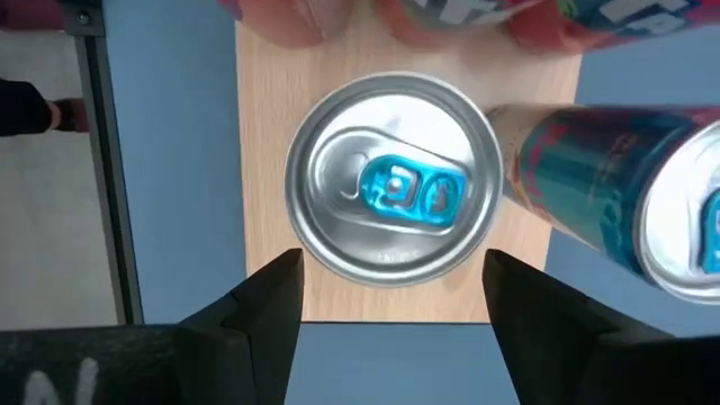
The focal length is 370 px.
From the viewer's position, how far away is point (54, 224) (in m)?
1.093

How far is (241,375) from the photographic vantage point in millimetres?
61

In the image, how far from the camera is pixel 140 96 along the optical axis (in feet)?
0.793

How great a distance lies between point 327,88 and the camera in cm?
20.3

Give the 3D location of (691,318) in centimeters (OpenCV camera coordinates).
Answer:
(28.4, 10.1, 31.4)

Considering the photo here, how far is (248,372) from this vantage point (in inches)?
2.51

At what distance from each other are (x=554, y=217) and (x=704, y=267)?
4.7 cm

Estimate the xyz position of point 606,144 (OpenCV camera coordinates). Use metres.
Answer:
(0.073, -0.018, 0.108)

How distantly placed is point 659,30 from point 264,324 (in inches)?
6.20

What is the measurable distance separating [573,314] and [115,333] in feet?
0.234

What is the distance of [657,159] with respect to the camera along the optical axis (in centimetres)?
9.0

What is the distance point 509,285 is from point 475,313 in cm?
17.1

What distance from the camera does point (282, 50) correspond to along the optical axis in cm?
19.7

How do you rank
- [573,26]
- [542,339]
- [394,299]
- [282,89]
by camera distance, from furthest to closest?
[394,299]
[282,89]
[573,26]
[542,339]

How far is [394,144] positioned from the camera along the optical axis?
0.297ft

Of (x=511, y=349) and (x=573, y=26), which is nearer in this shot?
(x=511, y=349)

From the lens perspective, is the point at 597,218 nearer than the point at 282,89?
Yes

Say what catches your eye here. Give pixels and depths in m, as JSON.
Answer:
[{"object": "blue-tabbed can", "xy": [392, 189], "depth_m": 0.090}, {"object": "shelf", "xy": [263, 146], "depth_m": 0.211}]
